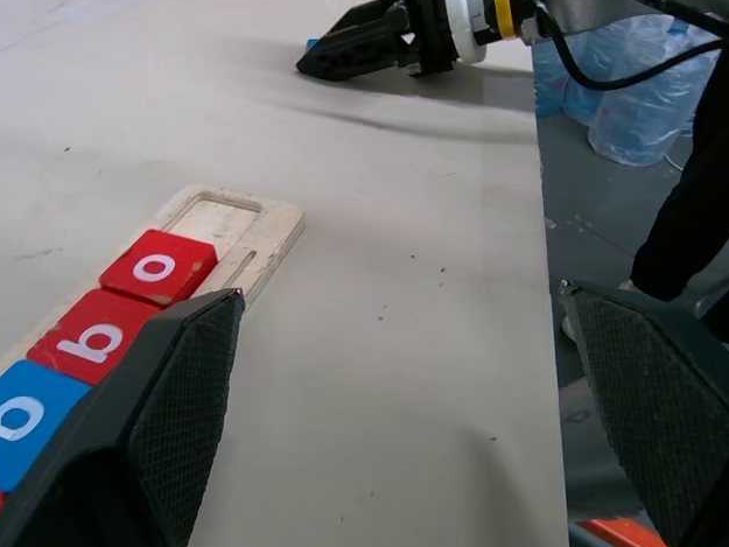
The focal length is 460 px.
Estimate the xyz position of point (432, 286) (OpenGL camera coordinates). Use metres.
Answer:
(0.026, -0.005, -0.174)

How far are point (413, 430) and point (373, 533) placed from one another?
0.030m

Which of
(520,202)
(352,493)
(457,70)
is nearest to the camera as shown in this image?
(352,493)

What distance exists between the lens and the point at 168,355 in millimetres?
69

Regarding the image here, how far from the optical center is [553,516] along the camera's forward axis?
0.116 m

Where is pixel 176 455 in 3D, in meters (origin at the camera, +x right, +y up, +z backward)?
(-0.028, -0.027, -0.067)

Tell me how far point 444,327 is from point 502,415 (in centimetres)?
3.6

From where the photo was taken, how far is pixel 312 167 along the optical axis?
0.753 ft

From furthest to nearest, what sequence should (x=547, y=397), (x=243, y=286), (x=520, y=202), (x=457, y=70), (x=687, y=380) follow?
(x=457, y=70)
(x=520, y=202)
(x=243, y=286)
(x=547, y=397)
(x=687, y=380)

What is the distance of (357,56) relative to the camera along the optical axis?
0.278 m

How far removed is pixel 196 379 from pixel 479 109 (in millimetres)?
252

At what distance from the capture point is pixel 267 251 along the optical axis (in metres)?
0.181

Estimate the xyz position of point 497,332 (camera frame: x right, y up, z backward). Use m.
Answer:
(0.046, -0.021, -0.159)

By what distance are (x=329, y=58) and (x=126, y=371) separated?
26.5cm

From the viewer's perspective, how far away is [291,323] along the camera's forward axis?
0.527ft

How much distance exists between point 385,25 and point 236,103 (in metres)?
0.099

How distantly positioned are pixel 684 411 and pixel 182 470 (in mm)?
75

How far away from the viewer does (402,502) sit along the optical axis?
4.64 inches

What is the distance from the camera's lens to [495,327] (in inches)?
6.31

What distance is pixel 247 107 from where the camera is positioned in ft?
0.888

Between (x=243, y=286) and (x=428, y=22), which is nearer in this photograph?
(x=243, y=286)

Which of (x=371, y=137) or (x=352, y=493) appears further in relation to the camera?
(x=371, y=137)
